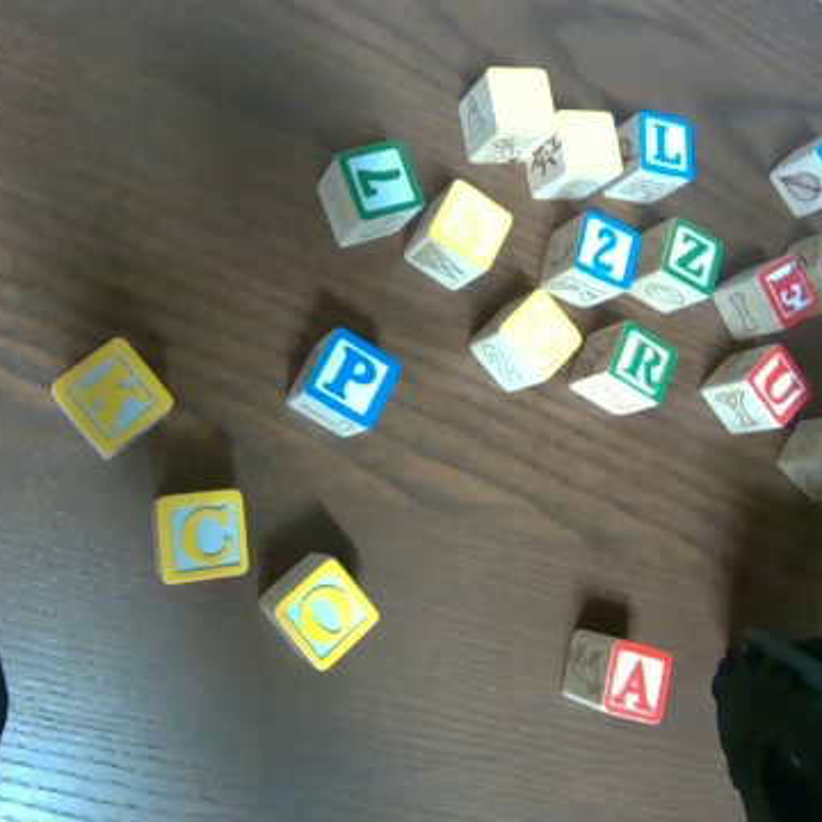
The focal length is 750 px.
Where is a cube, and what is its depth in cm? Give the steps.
Pixel: (113, 398)
Edges: (84, 361), (140, 433)
Size in the image = √((140 - 84)² + (433 - 361)²) = 91 px
Physical size ≈ 3.1 cm
Depth = focal length · physical size / size in the image = 750 · 3.1 / 91 = 25.5 cm
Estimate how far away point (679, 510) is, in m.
0.357
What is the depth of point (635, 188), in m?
0.358
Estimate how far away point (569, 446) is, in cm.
34.3
